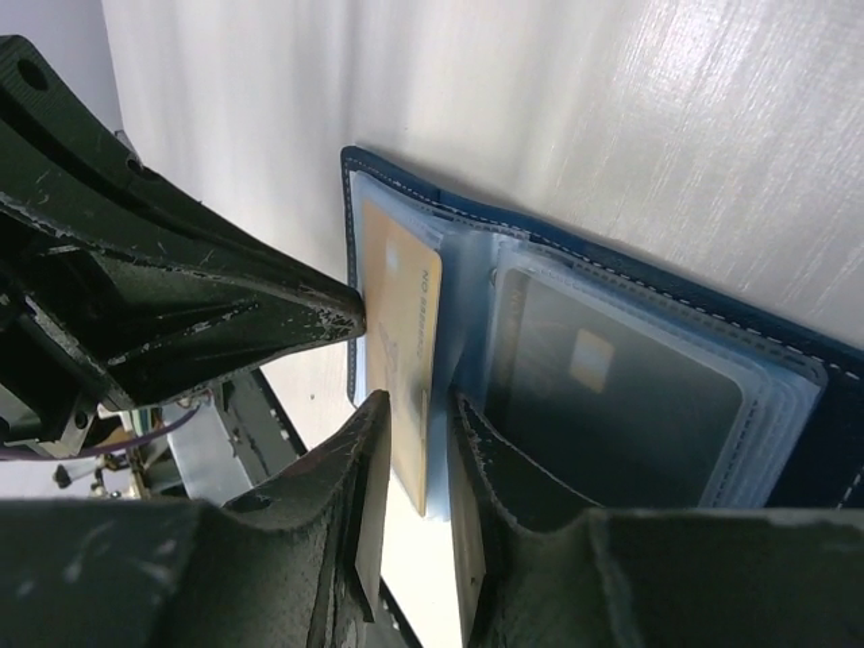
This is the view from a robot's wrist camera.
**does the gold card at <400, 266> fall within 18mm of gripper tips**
Nope

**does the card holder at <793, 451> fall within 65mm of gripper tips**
Nope

